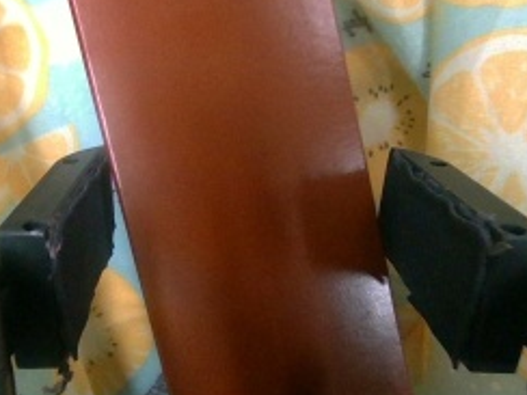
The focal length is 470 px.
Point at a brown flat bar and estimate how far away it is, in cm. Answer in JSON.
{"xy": [230, 150], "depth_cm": 8.7}
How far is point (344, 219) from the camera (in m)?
0.090
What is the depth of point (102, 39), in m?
0.084
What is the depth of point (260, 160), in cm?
8.8
